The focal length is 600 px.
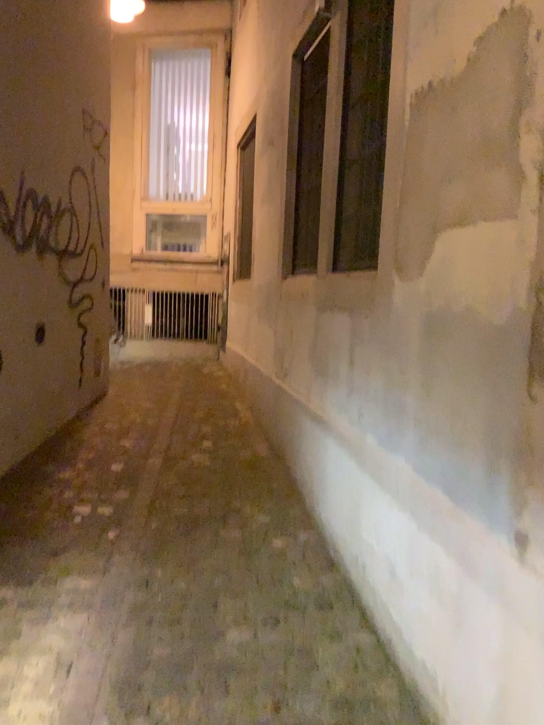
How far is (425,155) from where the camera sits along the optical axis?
1.72 meters

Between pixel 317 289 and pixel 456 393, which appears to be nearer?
pixel 456 393

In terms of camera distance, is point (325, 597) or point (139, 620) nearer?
point (139, 620)

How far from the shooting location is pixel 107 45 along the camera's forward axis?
16.1ft

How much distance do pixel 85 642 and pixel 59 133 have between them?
299 cm

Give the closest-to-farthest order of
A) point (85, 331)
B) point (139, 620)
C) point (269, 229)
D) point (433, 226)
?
1. point (433, 226)
2. point (139, 620)
3. point (269, 229)
4. point (85, 331)

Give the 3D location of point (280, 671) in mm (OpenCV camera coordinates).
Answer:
(29, 955, 1809)

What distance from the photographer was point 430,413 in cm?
165

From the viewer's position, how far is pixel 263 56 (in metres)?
4.28

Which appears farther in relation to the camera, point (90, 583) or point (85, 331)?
point (85, 331)

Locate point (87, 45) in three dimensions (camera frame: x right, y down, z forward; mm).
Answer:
(-1264, -2136, 4141)

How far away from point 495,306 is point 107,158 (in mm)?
4372

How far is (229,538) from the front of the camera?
2.57 meters

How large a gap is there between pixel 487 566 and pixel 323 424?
4.30 feet

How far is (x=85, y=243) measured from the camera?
4.25 meters

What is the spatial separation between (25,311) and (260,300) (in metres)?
1.50

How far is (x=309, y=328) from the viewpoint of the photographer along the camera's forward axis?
2947 mm

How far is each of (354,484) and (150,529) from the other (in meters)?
0.96

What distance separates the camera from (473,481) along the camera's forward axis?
4.65 feet

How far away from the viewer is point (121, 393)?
495cm

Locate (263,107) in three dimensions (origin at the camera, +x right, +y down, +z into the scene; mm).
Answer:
(-50, -1660, 4031)

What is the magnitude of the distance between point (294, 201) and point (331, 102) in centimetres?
70

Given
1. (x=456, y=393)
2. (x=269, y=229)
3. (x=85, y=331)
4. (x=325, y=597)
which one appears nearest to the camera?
(x=456, y=393)
